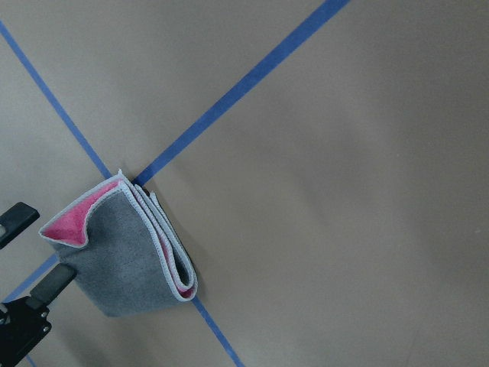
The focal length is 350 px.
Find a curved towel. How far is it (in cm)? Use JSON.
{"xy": [116, 235], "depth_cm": 32.8}
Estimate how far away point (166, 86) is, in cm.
28.4
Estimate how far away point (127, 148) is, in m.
0.32
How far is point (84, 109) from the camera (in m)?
0.33
